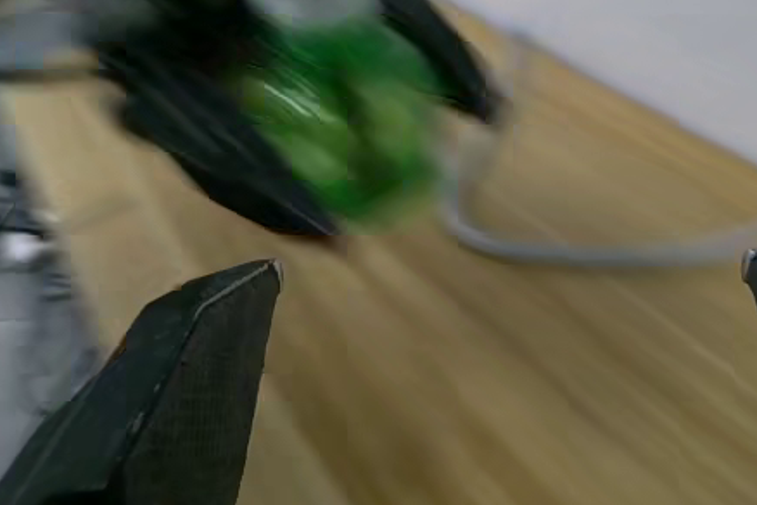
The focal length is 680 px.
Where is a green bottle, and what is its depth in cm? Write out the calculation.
Location: (337, 94)
Edges: (264, 136), (400, 38)
Size in pixels = sqrt((400 - 264)^2 + (136 - 38)^2) = 168 px
Real size: about 4.2 cm
Distance = focal length * real size / size in pixels = 680 * 4.2 / 168 = 17.0 cm
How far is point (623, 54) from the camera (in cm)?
41.3
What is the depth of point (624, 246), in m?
0.33
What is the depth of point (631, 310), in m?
0.30
